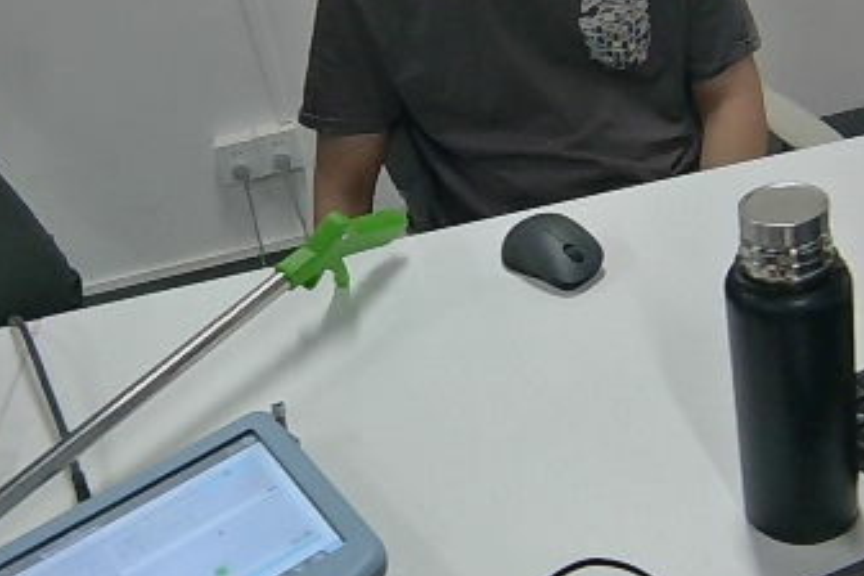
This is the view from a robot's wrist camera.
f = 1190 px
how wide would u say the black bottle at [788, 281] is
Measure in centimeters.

6.5 centimeters, roughly.

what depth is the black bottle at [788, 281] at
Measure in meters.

Around 0.649 meters.

